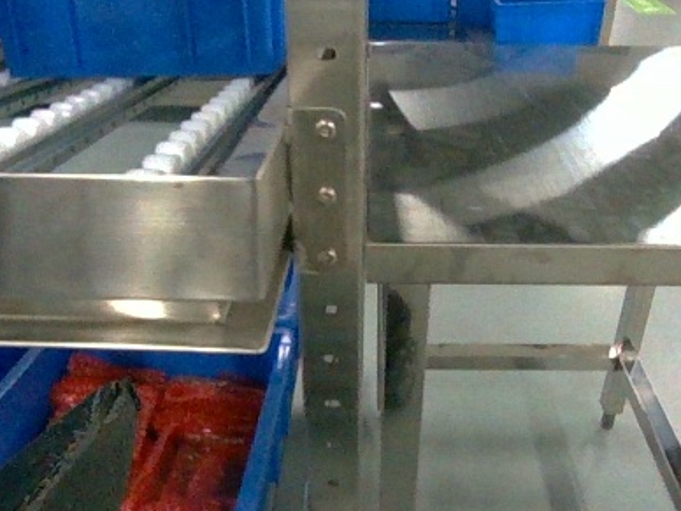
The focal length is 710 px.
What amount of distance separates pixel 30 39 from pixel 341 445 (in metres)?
0.57

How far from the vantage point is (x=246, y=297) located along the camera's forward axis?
1.210 feet

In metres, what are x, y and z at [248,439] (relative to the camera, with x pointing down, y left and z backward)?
(0.242, 0.121, -0.927)

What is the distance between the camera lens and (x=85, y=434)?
0.277 feet

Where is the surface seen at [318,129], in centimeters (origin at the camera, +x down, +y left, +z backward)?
(-8.3, 1.4, -46.1)

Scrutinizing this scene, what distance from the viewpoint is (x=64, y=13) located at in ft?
2.58

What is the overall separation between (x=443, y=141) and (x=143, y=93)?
0.35m

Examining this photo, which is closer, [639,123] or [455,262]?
[455,262]

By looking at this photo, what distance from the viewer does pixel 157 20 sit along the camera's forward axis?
781 millimetres

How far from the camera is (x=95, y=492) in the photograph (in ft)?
0.28

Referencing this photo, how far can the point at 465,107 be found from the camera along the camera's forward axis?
0.84 meters

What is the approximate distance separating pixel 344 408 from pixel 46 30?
548mm

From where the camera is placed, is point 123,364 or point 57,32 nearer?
point 57,32

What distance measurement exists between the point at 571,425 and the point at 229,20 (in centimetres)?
111.2

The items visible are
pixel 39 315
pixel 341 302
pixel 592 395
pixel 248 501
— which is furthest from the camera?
pixel 592 395

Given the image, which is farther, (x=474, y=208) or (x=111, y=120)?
(x=111, y=120)

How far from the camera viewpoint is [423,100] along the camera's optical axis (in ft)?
2.81

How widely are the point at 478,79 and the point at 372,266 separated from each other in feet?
1.55

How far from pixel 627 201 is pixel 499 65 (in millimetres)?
434

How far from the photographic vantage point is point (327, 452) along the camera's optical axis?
629 millimetres

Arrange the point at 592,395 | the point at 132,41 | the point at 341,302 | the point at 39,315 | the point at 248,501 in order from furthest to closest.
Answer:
1. the point at 592,395
2. the point at 132,41
3. the point at 248,501
4. the point at 341,302
5. the point at 39,315

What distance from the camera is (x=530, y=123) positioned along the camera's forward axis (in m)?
0.80

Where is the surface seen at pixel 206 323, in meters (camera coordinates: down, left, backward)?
(0.039, 0.075, -0.397)
